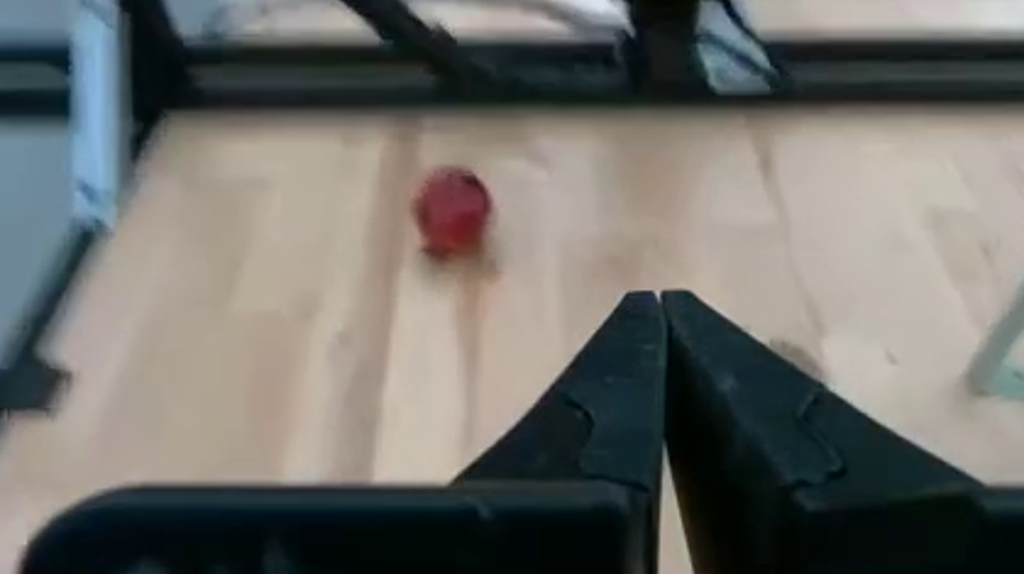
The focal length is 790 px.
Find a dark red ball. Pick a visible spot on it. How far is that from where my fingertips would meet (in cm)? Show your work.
Where the fingertips would meet: pixel (656, 319), depth ≈ 10.9 cm
Dark red ball: pixel (453, 206), depth ≈ 45.0 cm
Ahead = object depth - fingertip depth = 45.0 - 10.9 = 34.1 cm
Right of the fingertips ≈ -8.3 cm
Down from the fingertips ≈ -0.6 cm
Total distance = √(ahead² + right² + down²) = √(34.1² + (-8.3)² + (-0.6)²) = 35.1 cm
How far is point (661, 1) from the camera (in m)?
0.541
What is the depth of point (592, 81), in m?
0.572
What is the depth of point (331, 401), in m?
0.393
